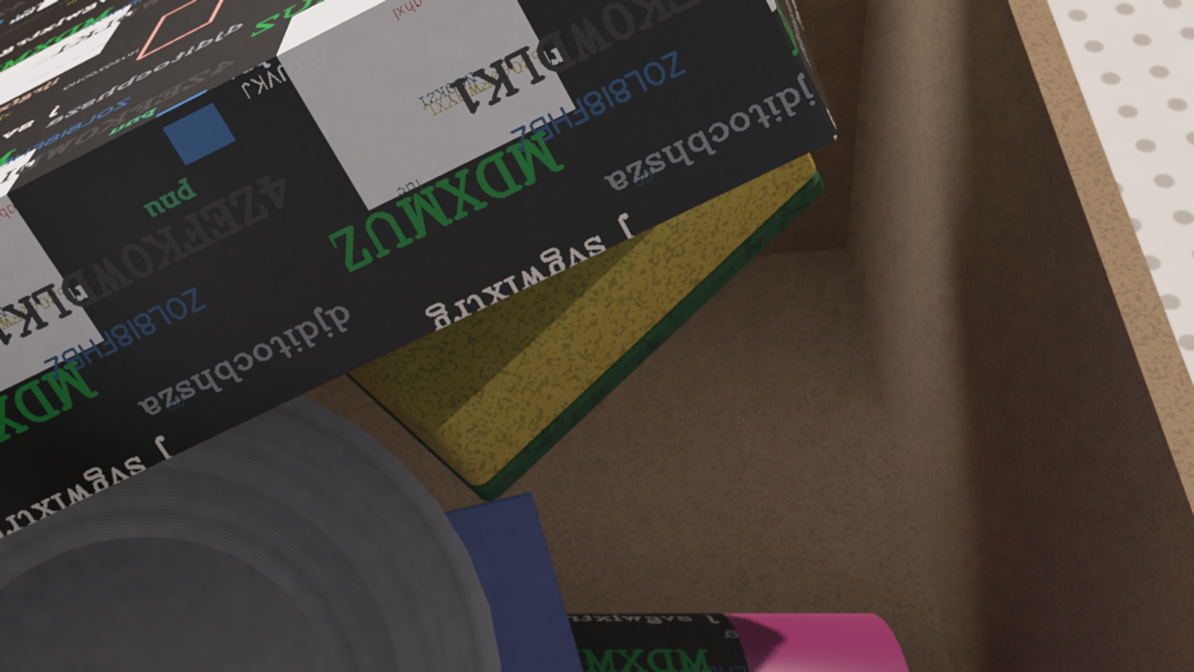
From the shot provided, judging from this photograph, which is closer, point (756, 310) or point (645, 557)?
point (645, 557)

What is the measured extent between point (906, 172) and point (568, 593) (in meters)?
0.16

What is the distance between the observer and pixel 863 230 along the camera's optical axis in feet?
2.35

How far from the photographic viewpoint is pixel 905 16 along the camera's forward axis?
61.8 cm

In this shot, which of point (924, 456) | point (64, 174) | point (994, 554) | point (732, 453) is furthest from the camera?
point (732, 453)

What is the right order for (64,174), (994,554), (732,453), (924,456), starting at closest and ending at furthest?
(64,174) < (994,554) < (924,456) < (732,453)

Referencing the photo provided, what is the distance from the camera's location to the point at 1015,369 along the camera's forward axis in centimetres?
52.5

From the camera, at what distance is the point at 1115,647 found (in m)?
0.46

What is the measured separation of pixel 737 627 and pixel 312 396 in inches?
8.67

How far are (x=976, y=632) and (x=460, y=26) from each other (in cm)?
31.8

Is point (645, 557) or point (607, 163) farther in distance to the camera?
point (645, 557)

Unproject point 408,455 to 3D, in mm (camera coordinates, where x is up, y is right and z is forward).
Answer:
(-38, -60, 695)

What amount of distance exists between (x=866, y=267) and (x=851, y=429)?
0.06m

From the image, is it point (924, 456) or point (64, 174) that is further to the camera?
point (924, 456)

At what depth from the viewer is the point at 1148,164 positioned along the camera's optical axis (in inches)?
68.58

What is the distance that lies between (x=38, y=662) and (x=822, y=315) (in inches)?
13.82

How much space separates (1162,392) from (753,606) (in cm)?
25.1

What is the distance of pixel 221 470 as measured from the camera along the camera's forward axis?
1.513 ft

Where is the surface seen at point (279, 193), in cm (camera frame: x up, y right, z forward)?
(2.3, -5.0, 34.5)

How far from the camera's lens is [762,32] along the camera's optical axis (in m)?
0.34

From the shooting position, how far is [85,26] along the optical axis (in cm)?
44.7

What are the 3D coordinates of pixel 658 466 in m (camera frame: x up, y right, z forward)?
(-0.041, 0.020, 0.689)

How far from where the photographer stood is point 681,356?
0.72 metres
